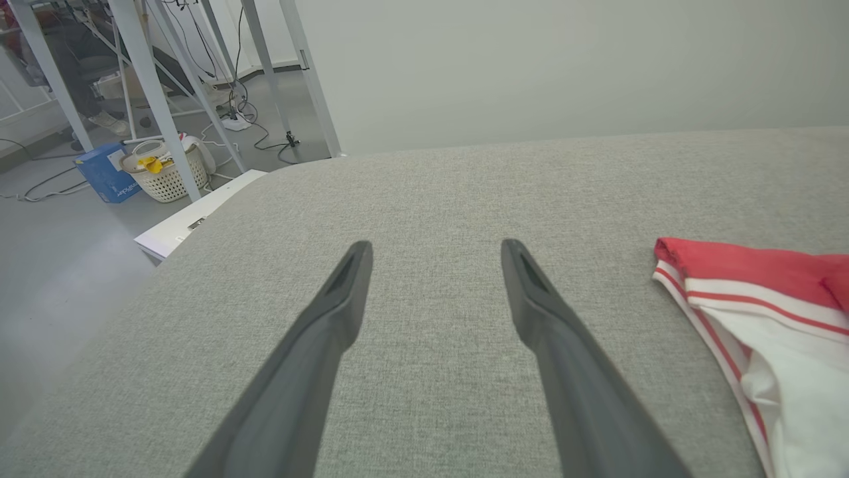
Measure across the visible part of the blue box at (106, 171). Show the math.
Real size ~ 20.6 cm
Opposite edges: (96, 149), (120, 201)
Size in pixels = sqrt((120 - 96)**2 + (201 - 149)**2) = 57 px
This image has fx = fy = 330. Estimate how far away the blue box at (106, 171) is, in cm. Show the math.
Distance = focal length * real size / size in pixels = 330 * 20.6 / 57 = 119.3 cm
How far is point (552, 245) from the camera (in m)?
0.225
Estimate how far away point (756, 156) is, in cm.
27.7
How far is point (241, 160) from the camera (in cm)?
124.4
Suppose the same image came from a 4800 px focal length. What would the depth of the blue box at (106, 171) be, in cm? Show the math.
Distance = focal length * real size / size in pixels = 4800 * 20.6 / 57 = 1734.7 cm
